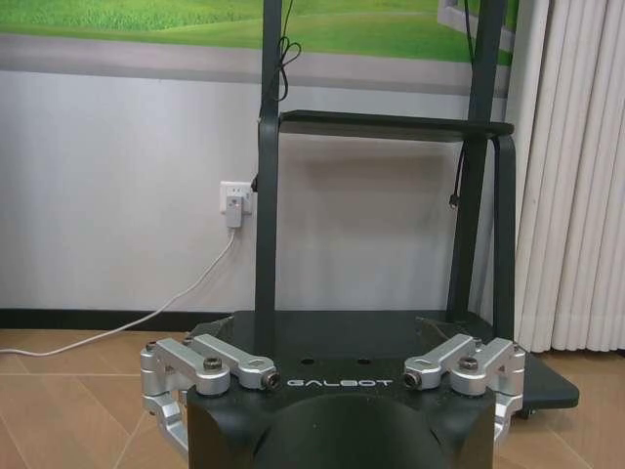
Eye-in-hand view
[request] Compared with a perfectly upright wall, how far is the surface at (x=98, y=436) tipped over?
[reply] approx. 90°
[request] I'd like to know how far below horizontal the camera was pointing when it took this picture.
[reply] approx. 11°
